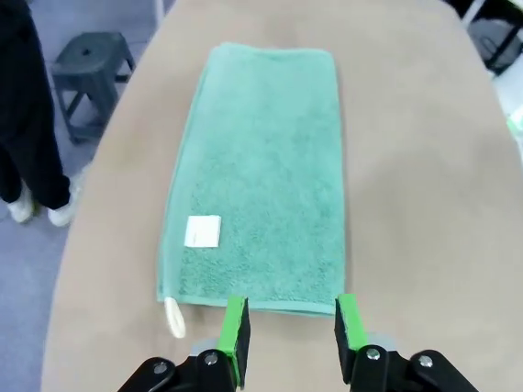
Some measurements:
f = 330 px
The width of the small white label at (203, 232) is 3.2 cm.
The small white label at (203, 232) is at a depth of 30.1 cm.
